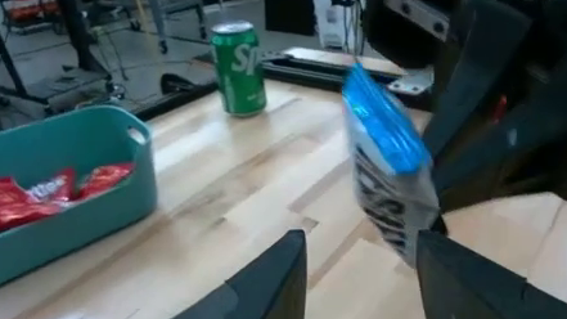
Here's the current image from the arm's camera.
Measured only along the gripper's pointing direction, how far away from the fingertips is the red packet at pixel (108, 175)? Roughly is fine.

Approximately 306 mm.

Tell me whether the red packet at pixel (108, 175) is left or right of the end effector.

left

